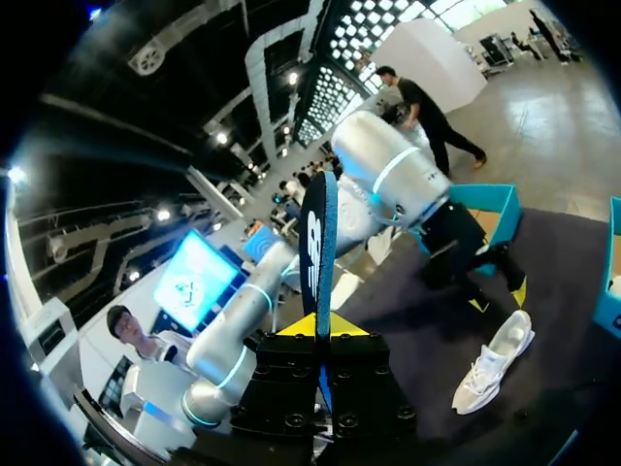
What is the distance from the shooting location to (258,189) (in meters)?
7.404

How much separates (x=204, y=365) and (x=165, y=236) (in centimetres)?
758.7

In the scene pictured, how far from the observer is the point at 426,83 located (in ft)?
12.549

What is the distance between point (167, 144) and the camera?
3.994 meters

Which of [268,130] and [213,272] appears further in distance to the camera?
[268,130]

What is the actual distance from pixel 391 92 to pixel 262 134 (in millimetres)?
5097

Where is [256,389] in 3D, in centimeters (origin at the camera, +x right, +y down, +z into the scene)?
(-2.7, 6.0, 6.2)

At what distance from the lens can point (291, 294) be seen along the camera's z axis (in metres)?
3.809

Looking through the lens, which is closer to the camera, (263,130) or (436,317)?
(436,317)

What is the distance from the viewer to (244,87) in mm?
4531

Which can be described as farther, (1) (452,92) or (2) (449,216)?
(1) (452,92)

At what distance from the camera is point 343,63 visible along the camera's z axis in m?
5.257

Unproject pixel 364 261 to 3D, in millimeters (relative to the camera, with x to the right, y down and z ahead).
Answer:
(556, 317, 2782)

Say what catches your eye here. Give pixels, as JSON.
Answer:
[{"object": "sneaker", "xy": [495, 359]}, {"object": "insole", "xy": [318, 243]}]

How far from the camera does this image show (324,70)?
220.98 inches

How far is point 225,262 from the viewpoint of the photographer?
5.984 feet

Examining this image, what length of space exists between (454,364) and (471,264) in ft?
1.358

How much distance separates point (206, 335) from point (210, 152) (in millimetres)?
7498
